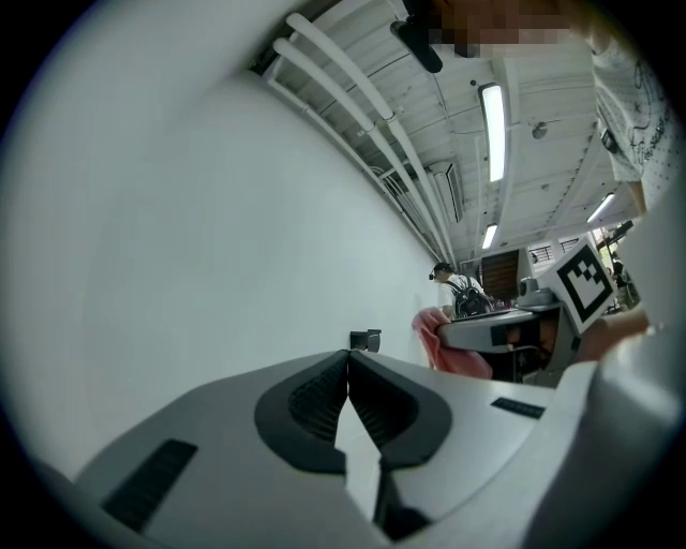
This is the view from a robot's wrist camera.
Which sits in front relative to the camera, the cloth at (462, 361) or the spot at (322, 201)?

the cloth at (462, 361)

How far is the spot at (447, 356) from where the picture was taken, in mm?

137 millimeters

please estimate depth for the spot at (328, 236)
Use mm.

866 millimeters

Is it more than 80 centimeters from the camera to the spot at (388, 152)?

yes

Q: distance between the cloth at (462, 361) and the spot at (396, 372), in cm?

11 centimeters

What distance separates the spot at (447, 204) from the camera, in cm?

193 centimeters

